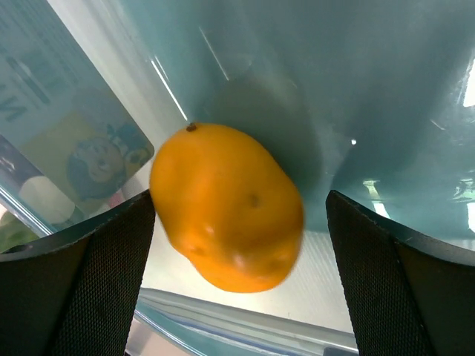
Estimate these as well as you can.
### Determine the physical width of the yellow-orange fruit. Give it in inches.
2.5

### What's the real length of the yellow-orange fruit, longest dimension (inches)?
3.6

### Distance of the yellow-orange fruit near (226,208) relative to the teal-blue translucent tray near (334,67) (inches)?
2.9

### Depth to the yellow-orange fruit, please. Give it in inches.
4.8

